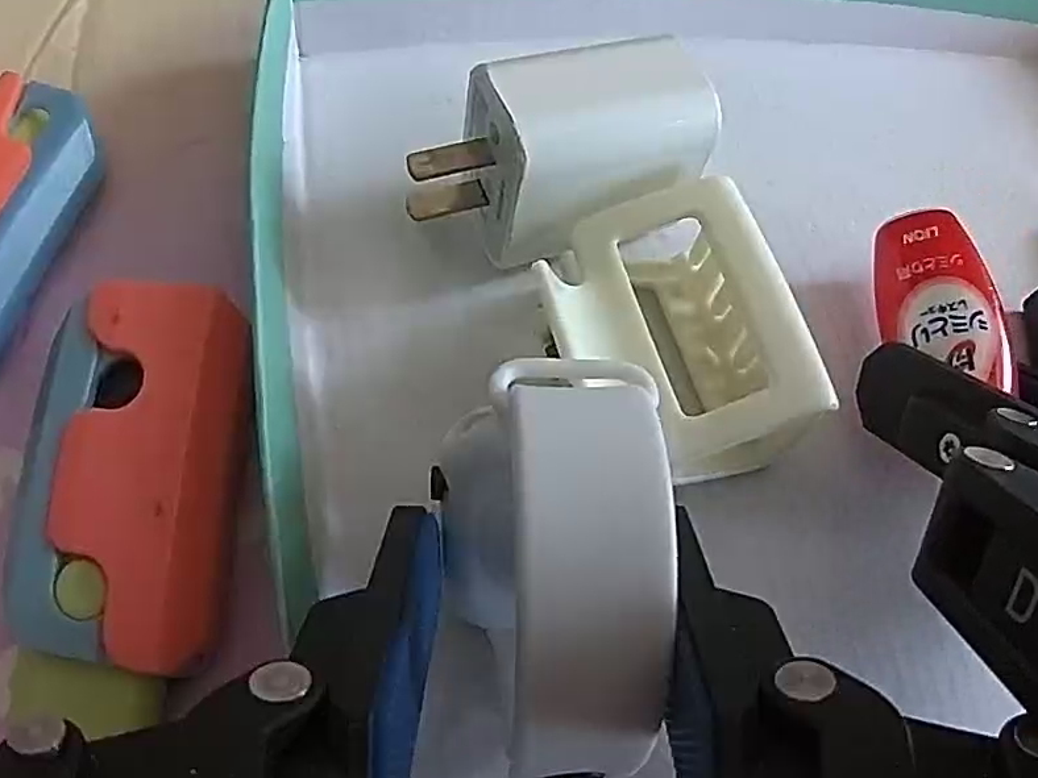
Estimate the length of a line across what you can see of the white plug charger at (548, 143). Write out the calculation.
Actual size ≈ 6.2 cm
Endpoints: (413, 218), (693, 63)
Size in pixels = √((693 − 413)² + (218 − 63)²) = 320 px
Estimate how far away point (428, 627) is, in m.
0.105
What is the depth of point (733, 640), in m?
0.087
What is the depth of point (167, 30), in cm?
19.2
